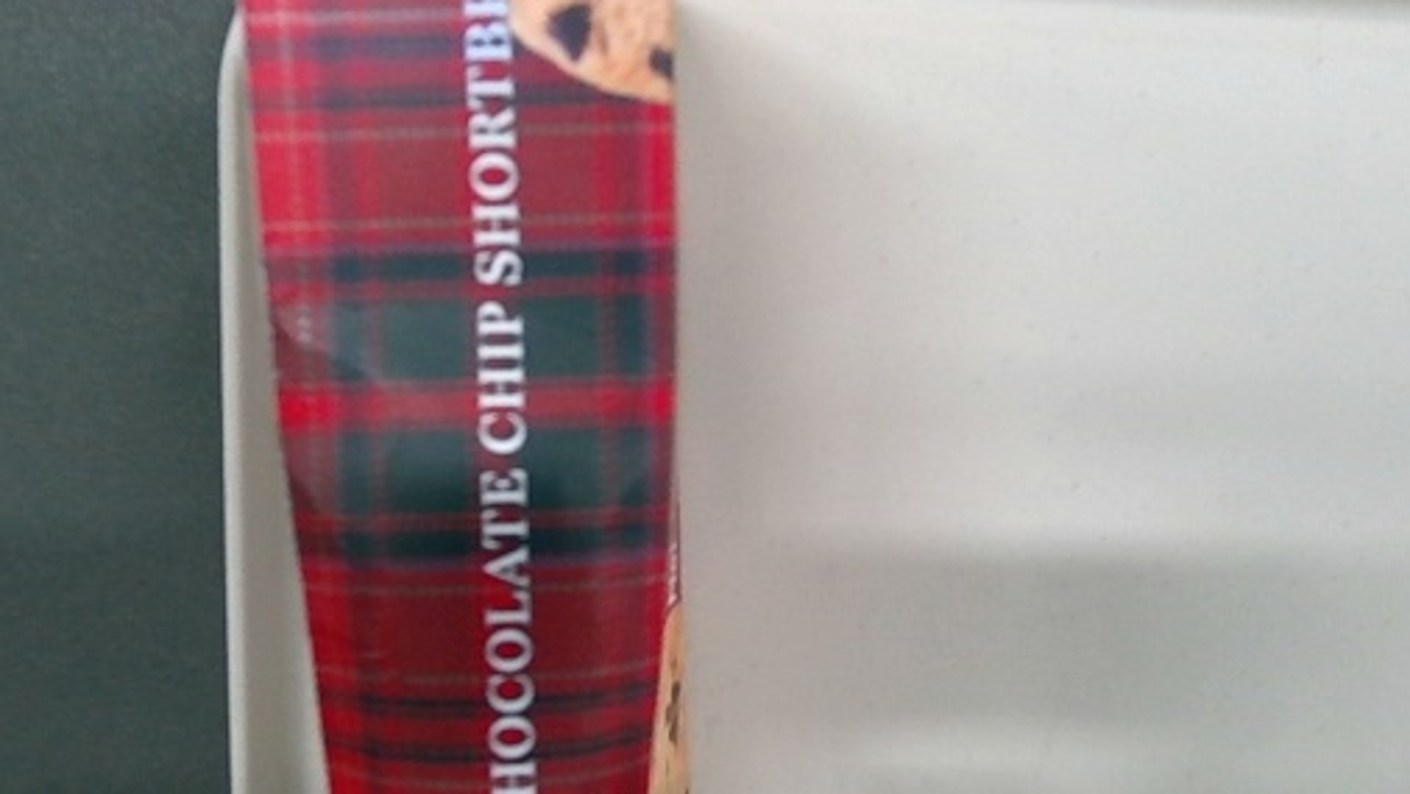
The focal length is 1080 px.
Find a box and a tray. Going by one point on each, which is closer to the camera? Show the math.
Box: pixel (472, 422), depth: about 9.7 cm
Tray: pixel (1071, 363), depth: about 19.2 cm
Compare the depths: 9.7 < 19.2
Answer: box
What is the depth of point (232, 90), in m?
0.18
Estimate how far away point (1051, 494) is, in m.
0.20
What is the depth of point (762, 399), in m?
0.19
